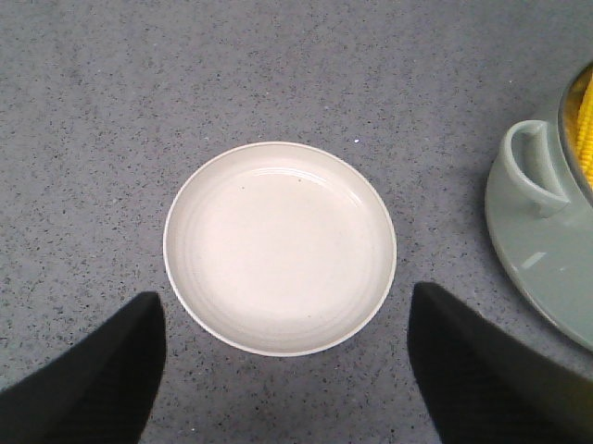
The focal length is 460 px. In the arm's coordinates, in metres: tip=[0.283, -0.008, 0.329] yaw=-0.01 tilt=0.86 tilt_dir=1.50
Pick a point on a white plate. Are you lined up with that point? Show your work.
White plate: at (279, 240)
Going straight down, the gripper lands at: (251, 398)
Error right in the image ~ 0.019 m
Error up in the image ~ 0.127 m
Image right, in the arm's axes = (cos(yaw), sin(yaw)) = (cos(-0.01), sin(-0.01)) = (1.000, -0.010)
Image up, in the arm's axes = (-sin(yaw), cos(yaw)) = (0.010, 1.000)
Move = error right * image right + error up * image up = 0.019 * (1.000, -0.010) + 0.127 * (0.010, 1.000) = (0.020, 0.127) m
New position = tip + move = (0.283, -0.008) + (0.020, 0.127) = (0.303, 0.119) m
Distance to move = sqrt(0.020**2 + 0.127**2) = 0.129 m
Lined up (within 0.02 m)? 0.129 >= 0.02, so no
